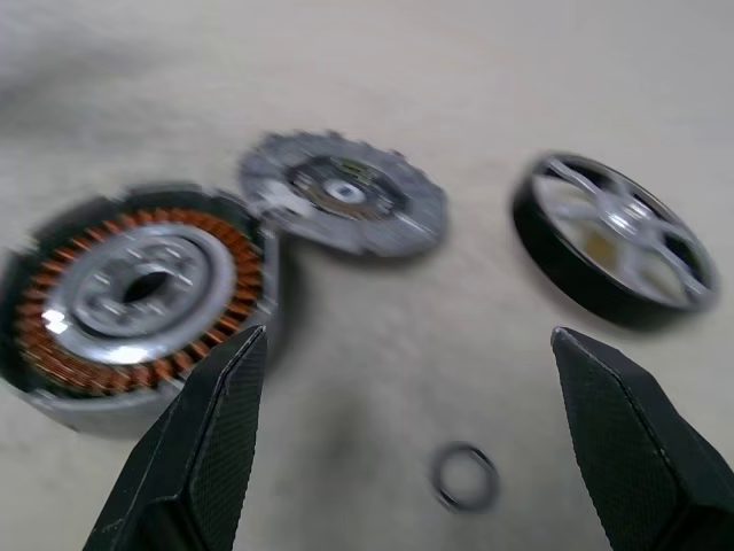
Estimate the distance between the camera and the spot at (632, 393). Answer: 7.4 centimetres
Checking: how far is the spot at (403, 189) from my camera right now? Answer: 20.5 centimetres
Which lies at a shorter distance from the camera: the spot at (477, 243) or the spot at (202, 488)? Answer: The spot at (202, 488)
depth check: the spot at (215, 454) beyond the spot at (46, 425)? Write 1 for yes and 0 for no. Answer: 0
Along the viewing direction, how far away is the spot at (158, 234)? Answer: 15.6 centimetres
